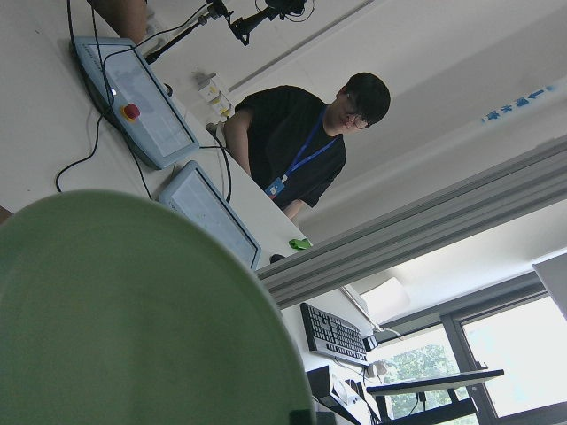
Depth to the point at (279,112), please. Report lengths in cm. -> 158.8 centimeters
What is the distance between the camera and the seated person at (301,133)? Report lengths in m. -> 1.635 meters
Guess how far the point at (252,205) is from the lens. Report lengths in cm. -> 124.1 centimeters
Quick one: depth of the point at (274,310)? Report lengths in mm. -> 192 millimeters
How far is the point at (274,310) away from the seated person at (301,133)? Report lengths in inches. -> 58.7 inches
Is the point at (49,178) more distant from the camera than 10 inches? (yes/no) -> yes
